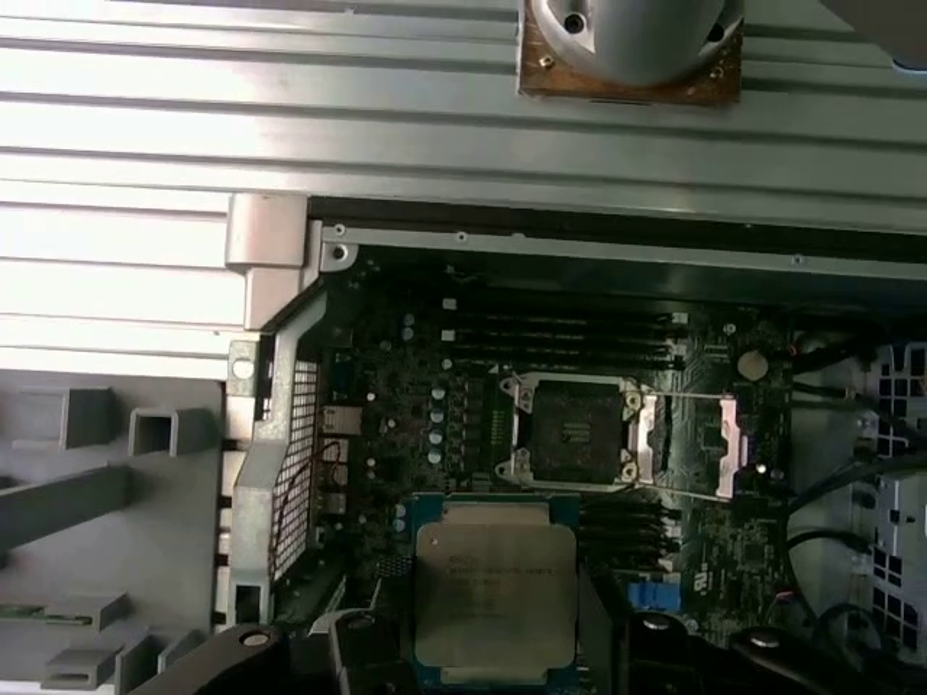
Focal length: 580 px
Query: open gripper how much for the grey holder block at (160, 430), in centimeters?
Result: 2.9
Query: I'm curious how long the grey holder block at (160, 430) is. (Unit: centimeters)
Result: 5.6
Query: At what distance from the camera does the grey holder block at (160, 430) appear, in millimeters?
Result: 372
